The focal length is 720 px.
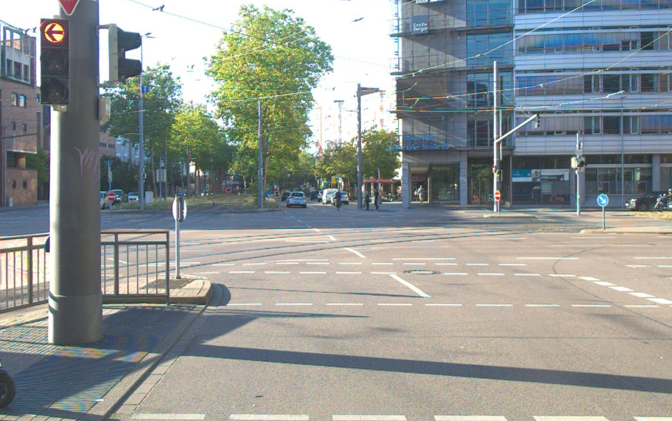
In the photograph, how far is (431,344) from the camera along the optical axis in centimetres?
744

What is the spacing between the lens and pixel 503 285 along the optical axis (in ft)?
40.5

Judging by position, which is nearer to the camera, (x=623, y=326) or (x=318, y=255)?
(x=623, y=326)

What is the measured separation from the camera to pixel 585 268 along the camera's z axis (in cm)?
1502

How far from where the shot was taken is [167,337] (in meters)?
7.76

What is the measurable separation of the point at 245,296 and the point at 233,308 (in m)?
1.17

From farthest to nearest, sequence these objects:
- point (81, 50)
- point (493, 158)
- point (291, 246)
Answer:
1. point (493, 158)
2. point (291, 246)
3. point (81, 50)

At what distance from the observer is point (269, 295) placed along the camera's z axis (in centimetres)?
1079

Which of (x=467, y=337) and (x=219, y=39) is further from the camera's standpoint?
(x=219, y=39)

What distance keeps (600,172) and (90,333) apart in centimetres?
5914

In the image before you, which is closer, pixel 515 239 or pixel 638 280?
pixel 638 280

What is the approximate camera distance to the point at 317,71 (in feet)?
216

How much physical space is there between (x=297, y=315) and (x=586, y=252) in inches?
449

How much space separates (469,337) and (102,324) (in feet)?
12.8

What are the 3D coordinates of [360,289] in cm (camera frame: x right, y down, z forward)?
(38, 120, 1151)

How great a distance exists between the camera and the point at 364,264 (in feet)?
51.1

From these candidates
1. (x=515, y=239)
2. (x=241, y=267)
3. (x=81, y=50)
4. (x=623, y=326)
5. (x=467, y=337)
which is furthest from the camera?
(x=515, y=239)

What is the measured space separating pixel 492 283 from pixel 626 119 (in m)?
55.0

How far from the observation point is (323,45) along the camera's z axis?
240 feet

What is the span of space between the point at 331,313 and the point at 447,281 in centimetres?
410

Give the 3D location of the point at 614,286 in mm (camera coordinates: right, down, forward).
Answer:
(4750, 1227, 12341)

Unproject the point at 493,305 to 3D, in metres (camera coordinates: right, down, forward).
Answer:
(2.19, 1.26, 10.11)

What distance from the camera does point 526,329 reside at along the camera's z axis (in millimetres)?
8275
